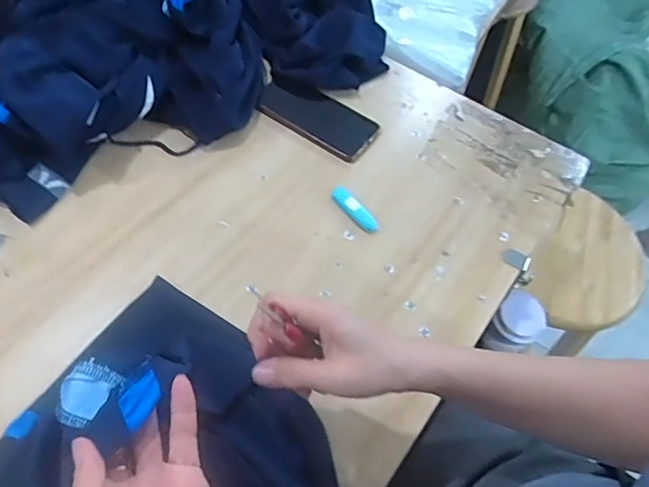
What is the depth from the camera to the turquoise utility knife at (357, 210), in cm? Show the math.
Edge pixels: (334, 188), (377, 231)
Real size parallel to the image plane ≈ 7.3 cm
Apparent size = sqrt((377 - 334)^2 + (231 - 188)^2) = 61 px
Focal length ≈ 520 px
Depth = focal length * real size / apparent size = 520 * 7.3 / 61 = 62.2 cm
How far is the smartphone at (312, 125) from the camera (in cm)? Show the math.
Edge pixels: (265, 86), (369, 145)
Real size parallel to the image plane ≈ 16.3 cm
Apparent size = sqrt((369 - 265)^2 + (145 - 86)^2) = 120 px
Depth = focal length * real size / apparent size = 520 * 16.3 / 120 = 70.6 cm
